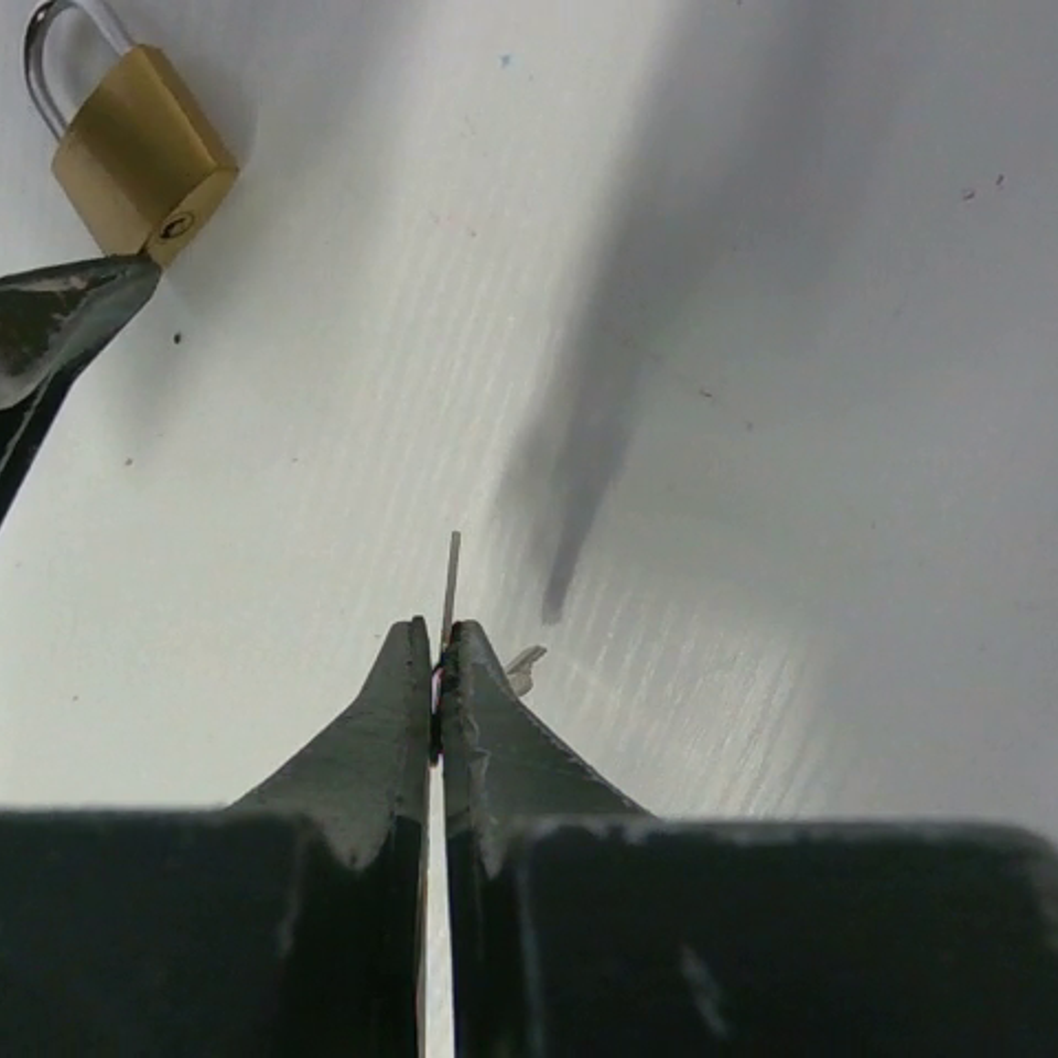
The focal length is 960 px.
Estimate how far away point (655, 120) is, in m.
0.156
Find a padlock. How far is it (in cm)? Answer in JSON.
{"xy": [146, 166], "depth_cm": 18.8}
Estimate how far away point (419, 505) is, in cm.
19.6
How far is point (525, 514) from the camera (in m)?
0.185
